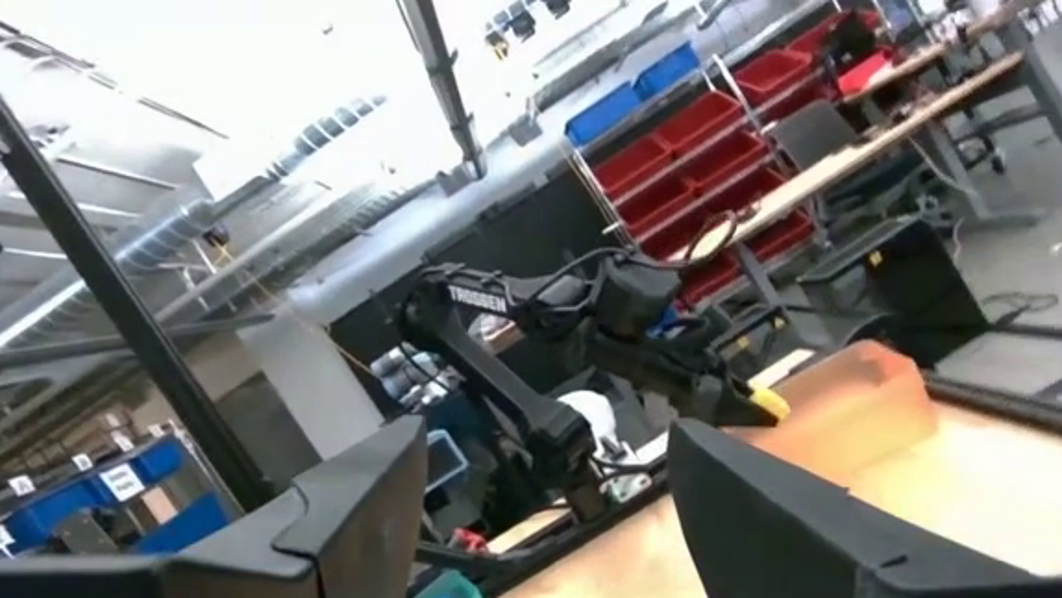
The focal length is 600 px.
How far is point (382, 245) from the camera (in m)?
5.082
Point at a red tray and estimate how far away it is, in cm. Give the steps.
Pixel: (626, 171)
Edges: (601, 186), (663, 145)
Span in pixels = sqrt((663 - 601)^2 + (186 - 145)^2) = 74 px
True span ≈ 51.9 cm
Depth = focal length * true span / span in pixels = 600 * 51.9 / 74 = 420.8 cm
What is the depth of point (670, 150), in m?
4.174
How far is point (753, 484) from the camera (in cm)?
7.8
